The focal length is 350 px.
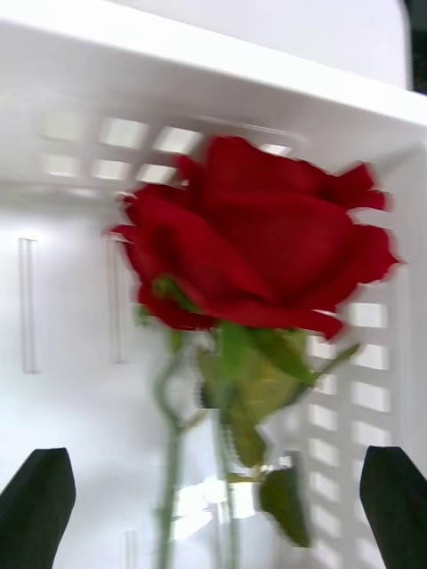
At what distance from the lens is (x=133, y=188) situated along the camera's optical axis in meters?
0.210

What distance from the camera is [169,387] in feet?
0.724

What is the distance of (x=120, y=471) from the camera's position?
21.0 centimetres

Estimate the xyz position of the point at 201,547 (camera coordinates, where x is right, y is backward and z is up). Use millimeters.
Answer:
(-5, -224, -169)

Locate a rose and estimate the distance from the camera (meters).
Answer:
[254,236], 0.147 meters

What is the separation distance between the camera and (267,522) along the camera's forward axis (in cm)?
24.7

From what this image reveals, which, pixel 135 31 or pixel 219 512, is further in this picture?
pixel 219 512

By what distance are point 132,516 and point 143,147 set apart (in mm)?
211

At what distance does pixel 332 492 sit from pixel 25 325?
23.3cm

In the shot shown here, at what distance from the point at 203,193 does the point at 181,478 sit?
178mm

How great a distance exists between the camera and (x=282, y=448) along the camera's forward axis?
0.826 feet

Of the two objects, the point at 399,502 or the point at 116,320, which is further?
the point at 116,320

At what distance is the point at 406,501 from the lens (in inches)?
3.21

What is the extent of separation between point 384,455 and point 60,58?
0.151 meters

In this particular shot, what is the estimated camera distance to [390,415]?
0.673 feet

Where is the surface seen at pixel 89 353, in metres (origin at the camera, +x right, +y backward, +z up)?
(-0.071, -0.208, -0.040)

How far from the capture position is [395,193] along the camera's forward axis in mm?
187

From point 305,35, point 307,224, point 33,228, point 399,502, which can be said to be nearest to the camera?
point 399,502
